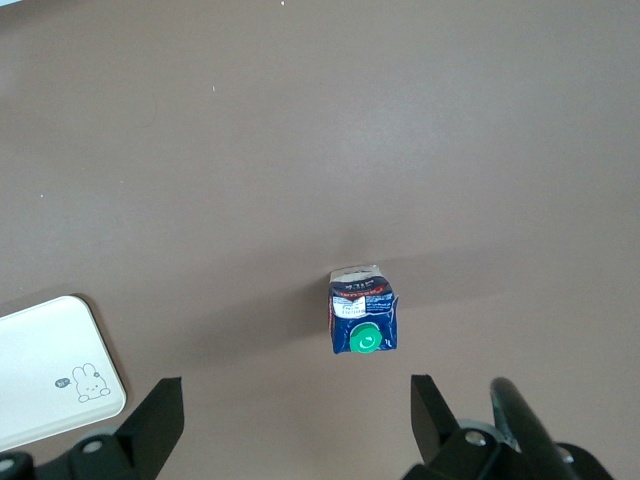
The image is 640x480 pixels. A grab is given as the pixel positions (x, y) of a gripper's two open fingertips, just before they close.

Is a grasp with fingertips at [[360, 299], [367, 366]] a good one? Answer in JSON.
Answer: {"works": false, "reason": "finger_hits_object"}

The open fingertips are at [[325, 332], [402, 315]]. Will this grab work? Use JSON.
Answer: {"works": true}

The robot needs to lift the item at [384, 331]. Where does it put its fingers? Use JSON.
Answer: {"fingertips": [[325, 321], [404, 314]]}

